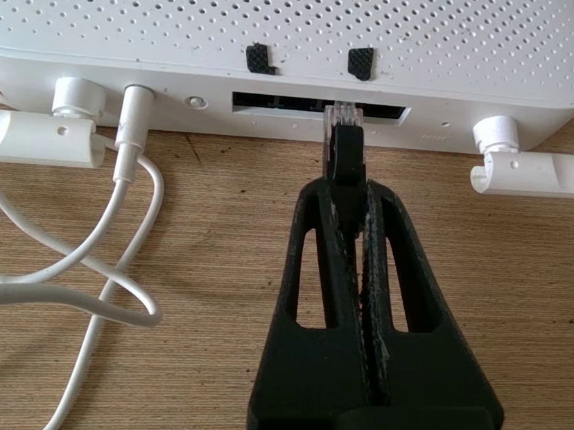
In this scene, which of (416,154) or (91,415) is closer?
(91,415)

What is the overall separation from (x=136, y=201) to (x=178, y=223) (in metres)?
0.01

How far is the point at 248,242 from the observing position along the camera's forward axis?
14.4 centimetres

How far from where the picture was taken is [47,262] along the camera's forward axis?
0.14 metres

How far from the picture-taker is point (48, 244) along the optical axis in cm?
12.8

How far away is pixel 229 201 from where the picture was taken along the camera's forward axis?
0.485 ft

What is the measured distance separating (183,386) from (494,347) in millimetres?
97

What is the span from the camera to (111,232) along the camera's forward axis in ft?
0.46

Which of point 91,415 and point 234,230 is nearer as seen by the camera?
point 91,415

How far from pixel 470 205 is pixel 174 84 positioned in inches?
4.21

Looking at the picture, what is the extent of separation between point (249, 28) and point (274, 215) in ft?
0.19

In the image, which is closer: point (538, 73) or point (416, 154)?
point (538, 73)

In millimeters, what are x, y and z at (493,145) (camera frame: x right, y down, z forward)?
(65, -22, 137)

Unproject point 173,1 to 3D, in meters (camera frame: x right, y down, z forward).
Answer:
(-0.032, -0.061, 0.128)

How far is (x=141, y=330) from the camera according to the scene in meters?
0.13

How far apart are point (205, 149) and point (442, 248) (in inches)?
3.45

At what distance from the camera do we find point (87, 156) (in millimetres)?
123

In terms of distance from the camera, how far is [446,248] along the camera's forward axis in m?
0.15

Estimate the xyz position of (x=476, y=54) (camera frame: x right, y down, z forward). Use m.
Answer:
(0.058, -0.050, 0.134)

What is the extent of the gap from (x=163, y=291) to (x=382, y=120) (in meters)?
0.09

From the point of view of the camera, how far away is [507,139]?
0.14m
